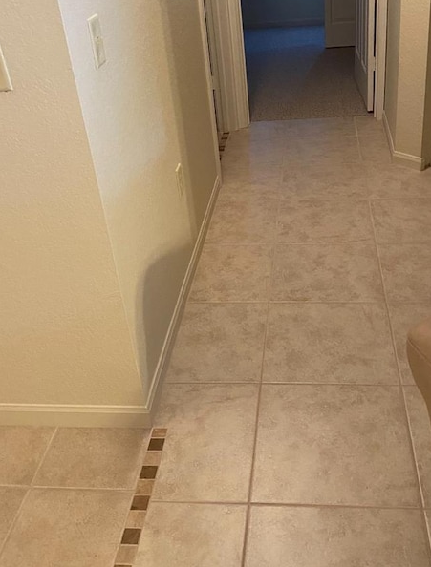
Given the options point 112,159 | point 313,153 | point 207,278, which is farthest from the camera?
point 313,153

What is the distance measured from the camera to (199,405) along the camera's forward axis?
194 centimetres

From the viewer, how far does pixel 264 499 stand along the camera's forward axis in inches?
63.7

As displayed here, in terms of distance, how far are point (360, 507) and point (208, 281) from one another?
3.87 feet

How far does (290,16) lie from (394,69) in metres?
3.74

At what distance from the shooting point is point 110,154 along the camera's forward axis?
1.59 m

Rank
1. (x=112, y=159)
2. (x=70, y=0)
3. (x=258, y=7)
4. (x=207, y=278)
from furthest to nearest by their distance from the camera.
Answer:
(x=258, y=7) → (x=207, y=278) → (x=112, y=159) → (x=70, y=0)

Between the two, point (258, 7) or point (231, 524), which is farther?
point (258, 7)

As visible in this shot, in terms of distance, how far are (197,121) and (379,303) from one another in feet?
3.81

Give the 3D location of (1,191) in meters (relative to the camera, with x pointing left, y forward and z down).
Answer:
(0.54, 1.53, -0.23)

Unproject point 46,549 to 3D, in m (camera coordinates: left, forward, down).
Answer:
(0.42, 1.58, 0.67)

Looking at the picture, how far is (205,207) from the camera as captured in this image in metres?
2.87

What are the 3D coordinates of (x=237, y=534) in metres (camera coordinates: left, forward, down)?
(-0.06, 1.55, 0.63)

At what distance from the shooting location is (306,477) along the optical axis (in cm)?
166

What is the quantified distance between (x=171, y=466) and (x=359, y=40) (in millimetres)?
3425

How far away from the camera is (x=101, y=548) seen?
61.7 inches

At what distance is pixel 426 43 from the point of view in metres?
2.86

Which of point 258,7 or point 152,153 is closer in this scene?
point 152,153

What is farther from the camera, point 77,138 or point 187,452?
point 187,452

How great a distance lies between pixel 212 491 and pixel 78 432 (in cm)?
49

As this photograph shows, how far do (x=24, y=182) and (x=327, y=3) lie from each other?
4.64 m

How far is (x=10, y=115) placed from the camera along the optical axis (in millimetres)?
1415

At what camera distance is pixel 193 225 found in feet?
8.47
